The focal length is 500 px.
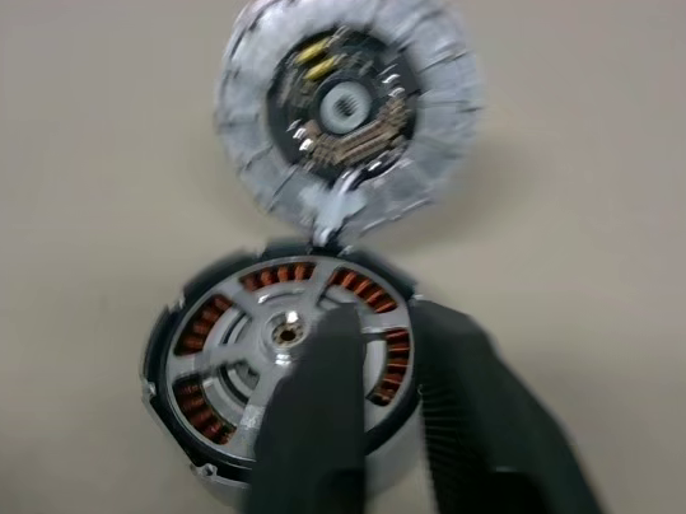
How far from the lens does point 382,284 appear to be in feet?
0.551

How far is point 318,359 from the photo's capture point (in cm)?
7.6

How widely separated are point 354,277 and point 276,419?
0.355ft

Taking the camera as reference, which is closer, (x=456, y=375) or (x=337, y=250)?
(x=456, y=375)

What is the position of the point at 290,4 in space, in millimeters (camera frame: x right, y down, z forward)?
(-17, -85, 168)

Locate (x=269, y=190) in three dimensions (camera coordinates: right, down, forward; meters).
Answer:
(-0.027, -0.024, 0.183)

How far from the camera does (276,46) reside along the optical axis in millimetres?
172

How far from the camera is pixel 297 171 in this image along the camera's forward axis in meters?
0.182

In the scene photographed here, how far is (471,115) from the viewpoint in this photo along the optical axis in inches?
6.70

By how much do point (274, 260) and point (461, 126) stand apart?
0.262ft

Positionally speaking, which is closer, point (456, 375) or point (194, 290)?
point (456, 375)

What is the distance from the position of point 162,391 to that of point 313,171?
0.090 meters

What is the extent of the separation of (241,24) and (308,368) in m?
0.142

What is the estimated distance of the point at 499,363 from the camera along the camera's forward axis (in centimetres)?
7.5

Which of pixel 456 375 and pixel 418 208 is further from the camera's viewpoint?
pixel 418 208

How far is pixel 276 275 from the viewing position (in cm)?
17.9

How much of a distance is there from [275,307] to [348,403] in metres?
0.105

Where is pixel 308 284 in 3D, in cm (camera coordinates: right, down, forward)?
(-1.2, 1.0, 17.3)

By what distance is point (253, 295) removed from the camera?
0.566 ft

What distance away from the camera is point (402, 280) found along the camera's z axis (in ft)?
0.553

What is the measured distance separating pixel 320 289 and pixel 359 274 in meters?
0.014
